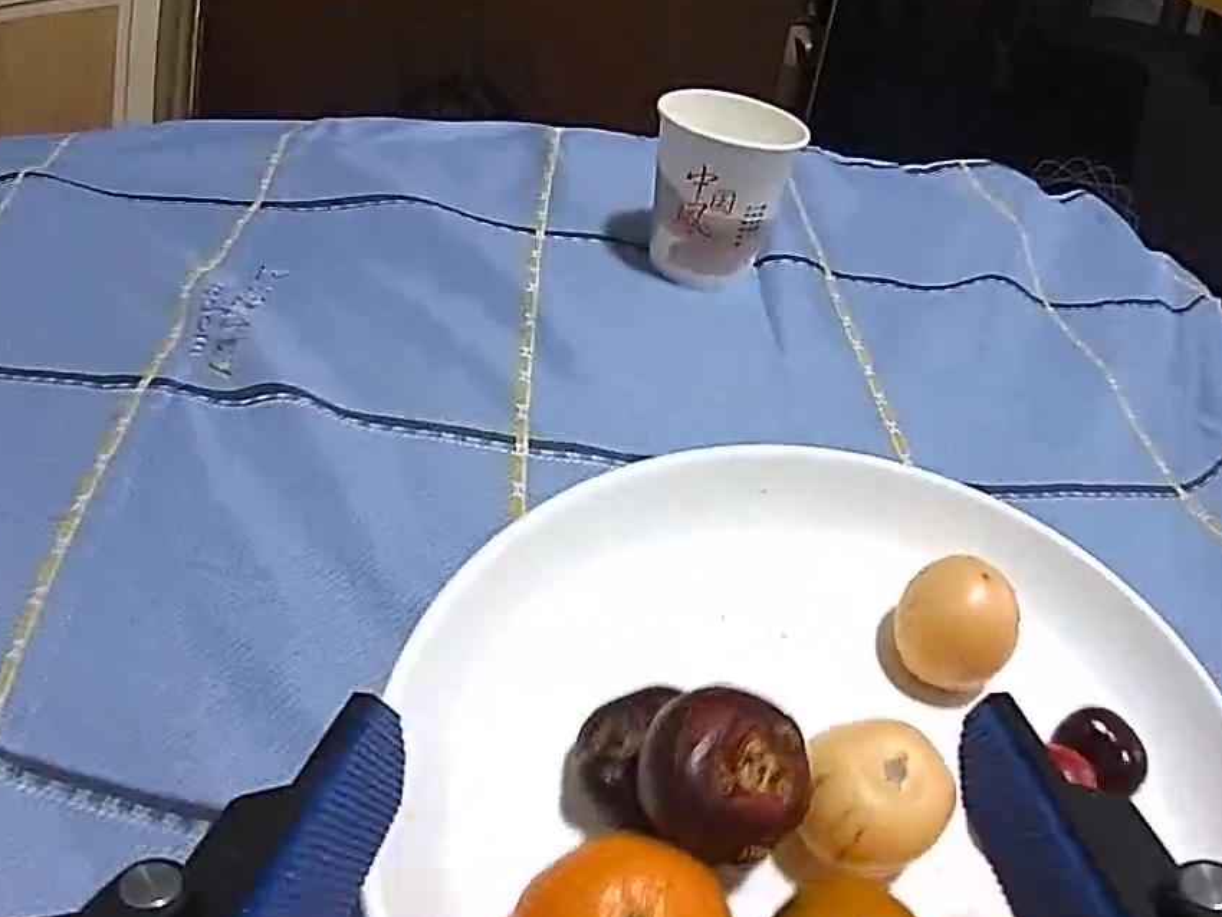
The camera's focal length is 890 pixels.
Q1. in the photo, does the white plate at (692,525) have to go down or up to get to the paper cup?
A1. up

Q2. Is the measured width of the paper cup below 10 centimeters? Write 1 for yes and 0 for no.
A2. 1

